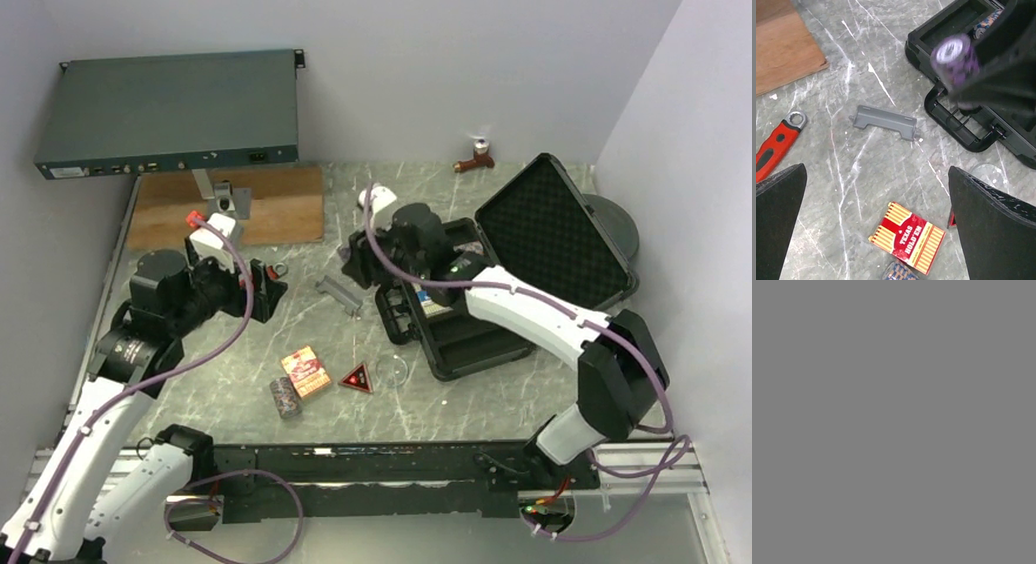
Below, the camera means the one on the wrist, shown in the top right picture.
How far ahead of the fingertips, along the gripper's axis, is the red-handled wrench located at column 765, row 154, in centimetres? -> about 13.8 centimetres
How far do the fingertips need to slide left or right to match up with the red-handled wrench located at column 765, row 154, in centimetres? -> left 17.5 centimetres
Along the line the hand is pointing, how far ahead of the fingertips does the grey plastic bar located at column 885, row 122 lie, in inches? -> about 8.5 inches
